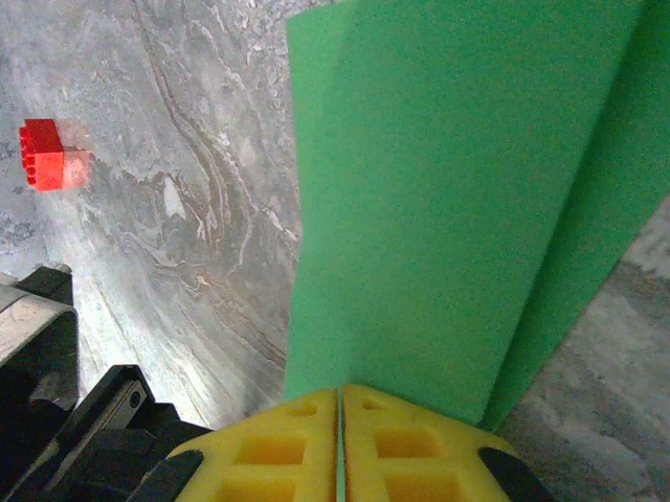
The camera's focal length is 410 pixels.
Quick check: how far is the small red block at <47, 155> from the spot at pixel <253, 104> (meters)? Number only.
0.298
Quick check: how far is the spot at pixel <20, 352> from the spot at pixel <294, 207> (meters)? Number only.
0.071
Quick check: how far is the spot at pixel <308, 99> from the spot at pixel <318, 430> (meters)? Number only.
0.067
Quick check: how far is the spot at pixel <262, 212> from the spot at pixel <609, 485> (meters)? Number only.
0.100
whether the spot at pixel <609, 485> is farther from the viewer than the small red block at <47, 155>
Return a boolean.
false
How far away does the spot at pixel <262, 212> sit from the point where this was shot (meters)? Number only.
0.122
